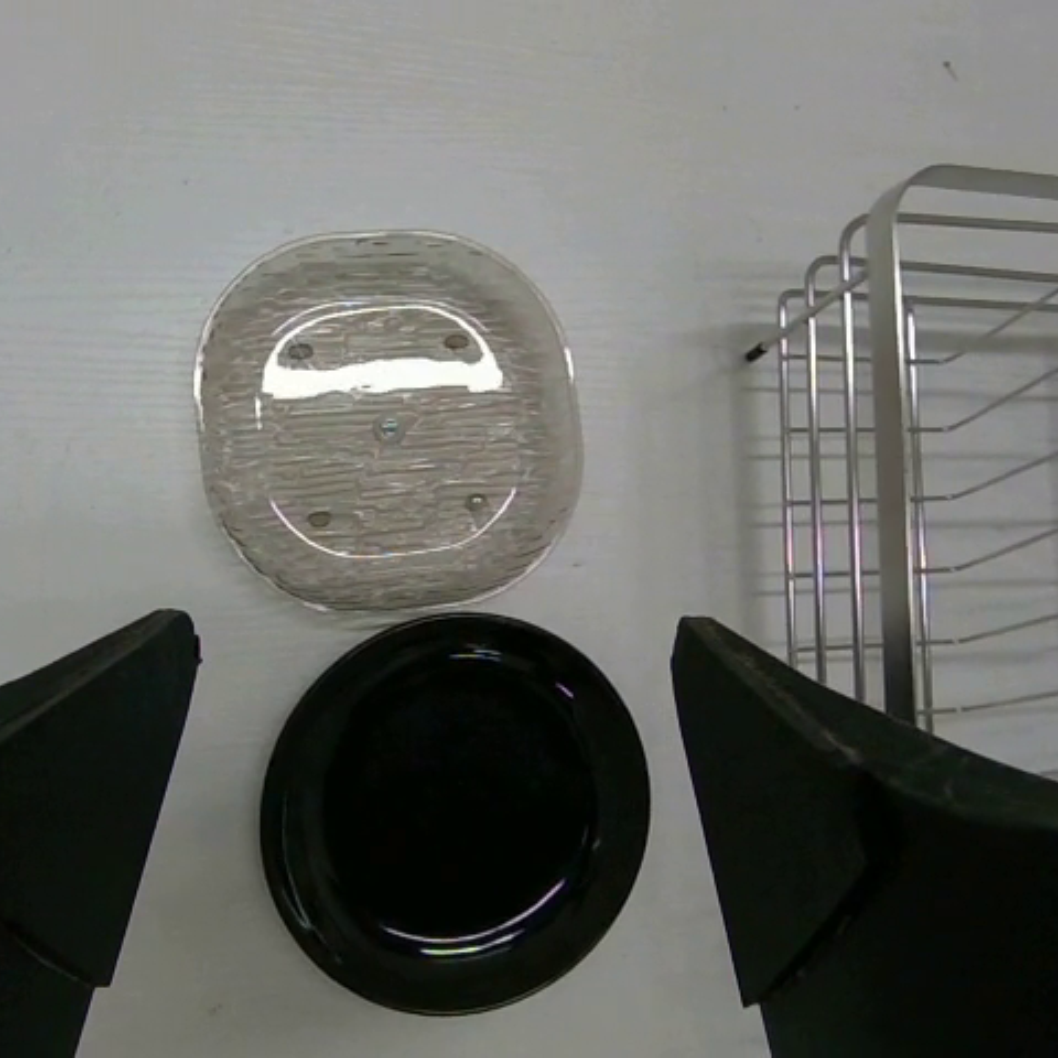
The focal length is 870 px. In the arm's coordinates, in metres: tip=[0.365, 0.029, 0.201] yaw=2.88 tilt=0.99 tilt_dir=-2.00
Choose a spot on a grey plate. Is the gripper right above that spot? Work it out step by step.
Grey plate: at (389, 419)
Going straight down, the gripper lands at: (328, 622)
Error right in the image: about 0.022 m
Error up in the image: about 0.079 m
Image right, in the arm's axes = (cos(yaw), sin(yaw)) = (cos(2.88), sin(2.88)) = (-0.966, 0.259)
Image up, in the arm's axes = (-sin(yaw), cos(yaw)) = (-0.259, -0.966)
Move = error right * image right + error up * image up = 0.022 * (-0.966, 0.259) + 0.079 * (-0.259, -0.966) = (-0.042, -0.071) m
Target = tip + move = (0.365, 0.029) + (-0.042, -0.071) = (0.323, -0.042) m
Distance to move = sqrt((-0.042)^2 + (-0.071)^2) = 0.082 m
Lined up (within 0.02 m)? 0.082 >= 0.02, so no
